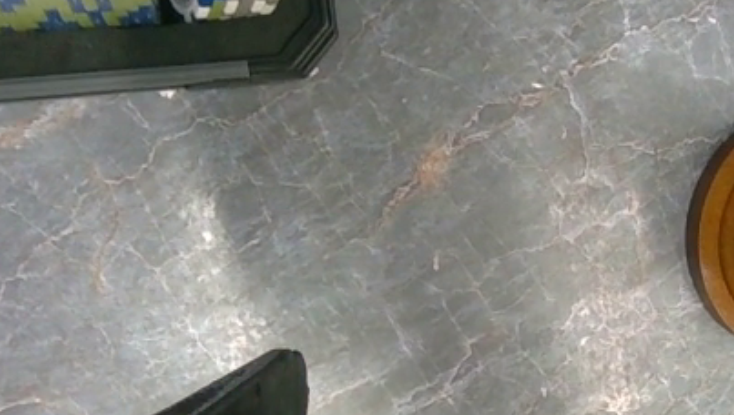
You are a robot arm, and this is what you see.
the spot at column 57, row 219 observed depth (centimetres)	30
the spot at column 374, row 348 distance from viewpoint (centimetres)	31
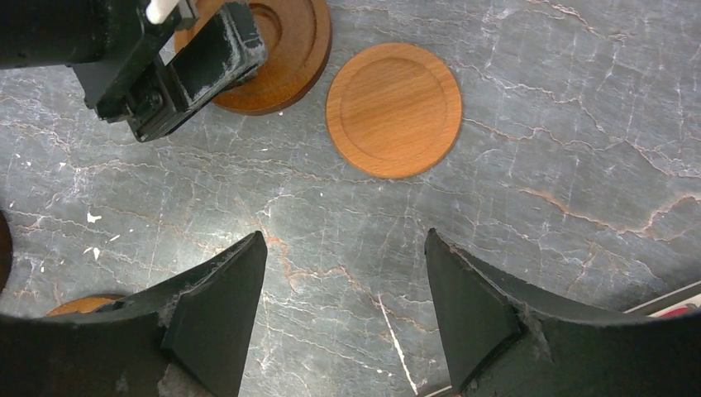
the spot at column 419, row 143 observed depth (centimetres)	23
the spot at column 113, row 236 distance from viewpoint (centimetres)	25
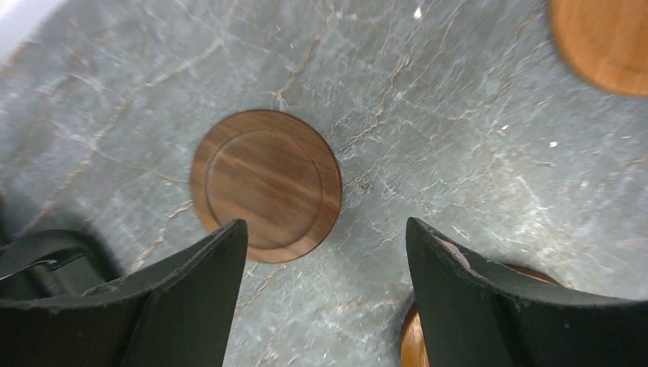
the spot at column 250, row 155 observed depth (centimetres)	19
the spot at column 86, row 63 distance from viewpoint (centimetres)	20
